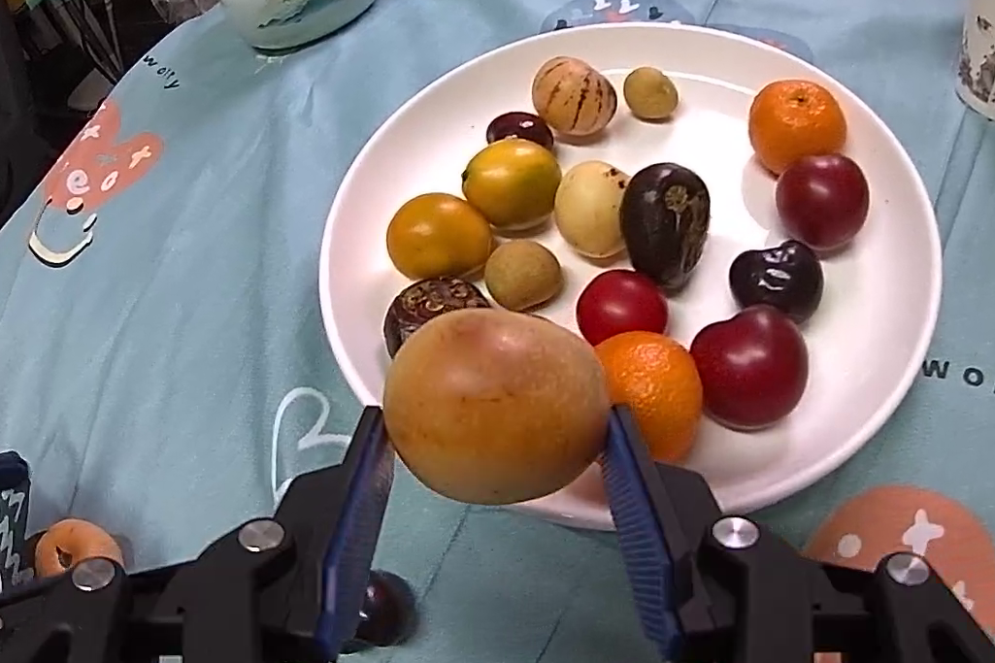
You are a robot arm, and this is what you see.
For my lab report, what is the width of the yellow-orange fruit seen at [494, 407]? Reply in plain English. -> The true width of the yellow-orange fruit seen at [494, 407] is 4.2 cm.
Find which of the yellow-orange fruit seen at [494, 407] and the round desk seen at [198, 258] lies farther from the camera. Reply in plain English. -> Looking at the yellow-orange fruit seen at [494, 407] and the round desk seen at [198, 258], the one further back is the round desk.
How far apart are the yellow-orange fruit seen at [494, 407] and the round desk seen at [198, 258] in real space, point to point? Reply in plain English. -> The distance from the yellow-orange fruit seen at [494, 407] to the round desk seen at [198, 258] is 26.7 cm.
